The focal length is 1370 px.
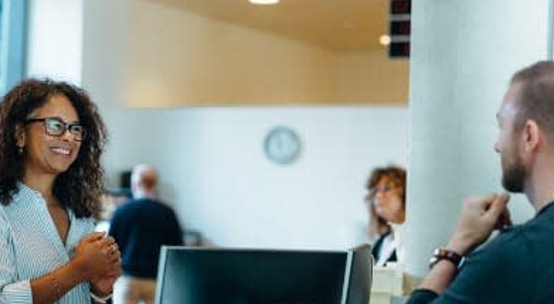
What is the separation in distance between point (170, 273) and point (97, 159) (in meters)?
0.60

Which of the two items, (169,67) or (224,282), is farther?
(169,67)

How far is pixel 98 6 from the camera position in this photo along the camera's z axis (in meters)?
10.2

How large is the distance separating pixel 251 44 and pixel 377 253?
5.94m

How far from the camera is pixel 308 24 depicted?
12.7 meters

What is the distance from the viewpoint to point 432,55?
3640 millimetres

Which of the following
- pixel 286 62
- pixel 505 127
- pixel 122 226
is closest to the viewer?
pixel 505 127

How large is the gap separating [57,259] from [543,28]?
4.51 ft

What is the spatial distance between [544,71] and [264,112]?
325 inches

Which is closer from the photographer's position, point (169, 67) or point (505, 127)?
point (505, 127)

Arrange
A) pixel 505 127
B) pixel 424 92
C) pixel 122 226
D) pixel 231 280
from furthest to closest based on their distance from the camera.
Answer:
pixel 122 226 > pixel 424 92 > pixel 231 280 > pixel 505 127

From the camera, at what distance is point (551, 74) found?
2.40 m

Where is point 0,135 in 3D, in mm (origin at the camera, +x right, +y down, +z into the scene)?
(-682, -42, 3367)

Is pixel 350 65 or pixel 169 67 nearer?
pixel 169 67

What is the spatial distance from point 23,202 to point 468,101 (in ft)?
3.82

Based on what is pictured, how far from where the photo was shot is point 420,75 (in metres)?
3.68

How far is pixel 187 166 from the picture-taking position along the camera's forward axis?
10827mm

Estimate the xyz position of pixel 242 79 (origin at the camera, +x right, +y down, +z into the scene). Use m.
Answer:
(-0.32, -0.67, 12.82)

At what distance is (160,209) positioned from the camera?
9.39 metres

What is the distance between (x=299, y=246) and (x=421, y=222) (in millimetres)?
6694

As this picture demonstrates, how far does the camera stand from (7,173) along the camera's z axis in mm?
3331

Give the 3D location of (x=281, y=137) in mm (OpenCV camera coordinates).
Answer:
(32, -109, 10565)

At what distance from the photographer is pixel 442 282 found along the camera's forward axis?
8.08ft
